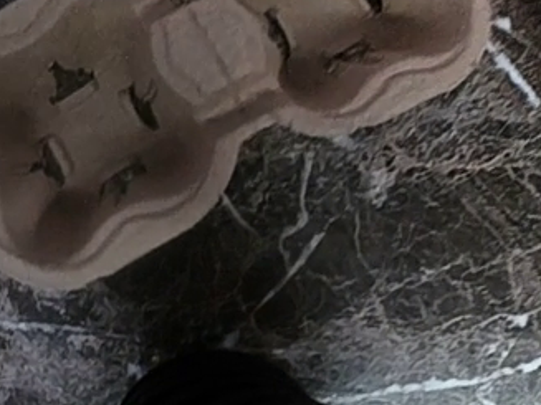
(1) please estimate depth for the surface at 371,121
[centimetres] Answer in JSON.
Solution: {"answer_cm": 19.6}
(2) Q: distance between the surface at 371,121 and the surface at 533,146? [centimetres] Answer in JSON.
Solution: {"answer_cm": 10.3}
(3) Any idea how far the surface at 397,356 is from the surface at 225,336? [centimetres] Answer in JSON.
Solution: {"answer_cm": 7.8}
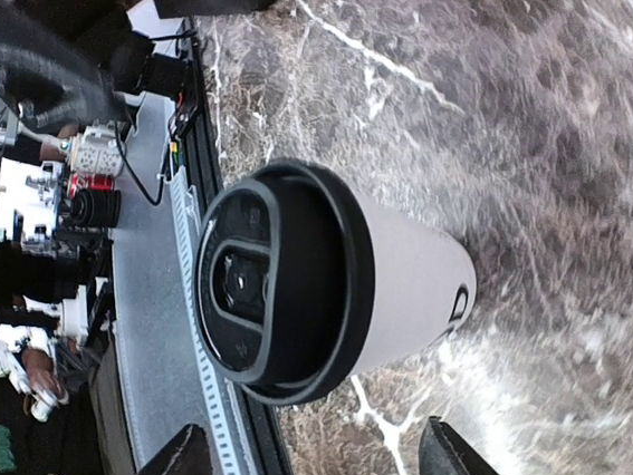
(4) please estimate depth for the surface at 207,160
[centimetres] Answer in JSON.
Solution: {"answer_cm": 44.4}
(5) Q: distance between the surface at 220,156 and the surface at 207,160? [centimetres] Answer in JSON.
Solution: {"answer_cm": 3.6}
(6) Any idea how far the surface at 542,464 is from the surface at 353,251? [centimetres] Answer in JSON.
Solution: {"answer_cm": 15.0}
